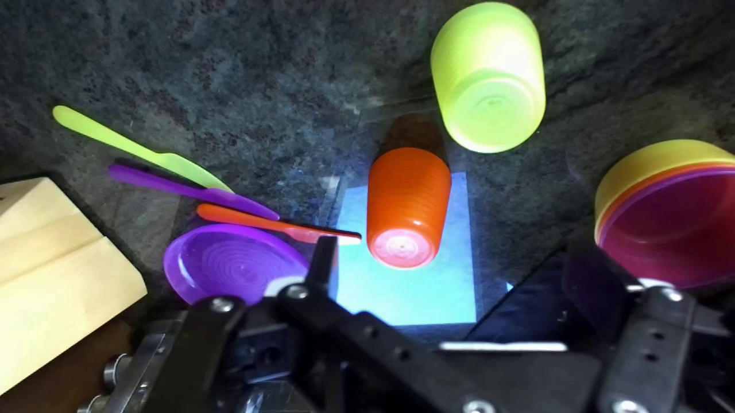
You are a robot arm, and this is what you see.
- how far away is the knife block located at column 62, row 275 from the camera in this shot
A rough figure will do.
- About 44 cm.
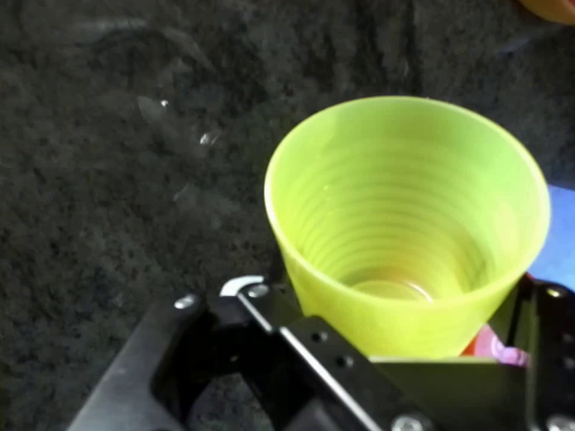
- how far away is the counter located at column 91, row 191 from the camera in this shot
A rough figure will do.
- About 24 cm.
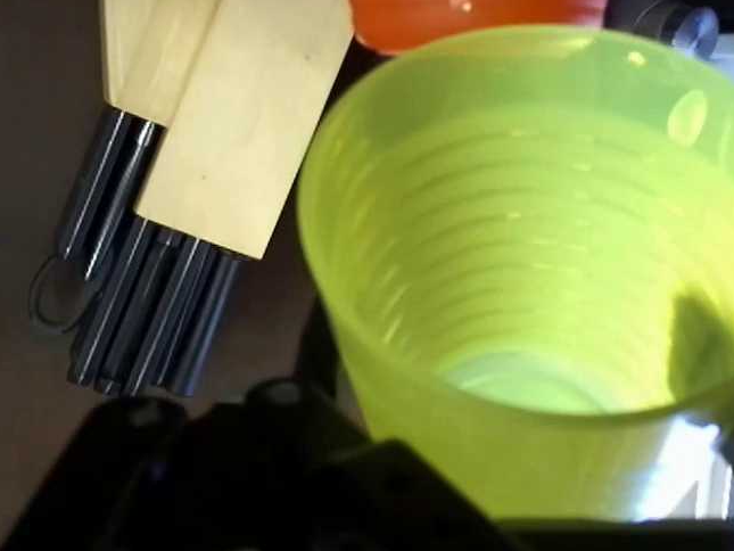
- how far away is the yellow cup located at column 538, row 281 from the camera in this shot
A rough figure will do.
- About 19 cm.
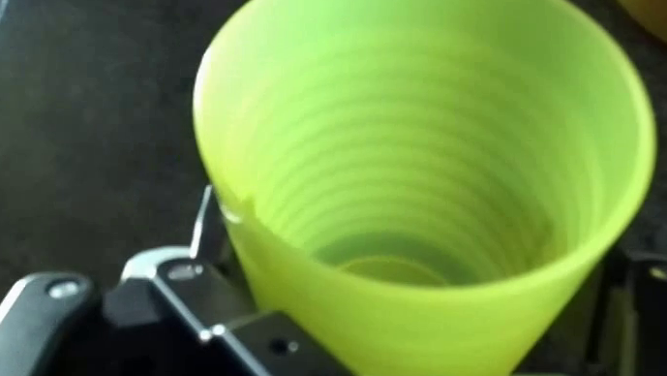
- how far away is the dark counter located at column 68, row 109 from the camera in this shot
A rough figure will do.
- About 26 cm.
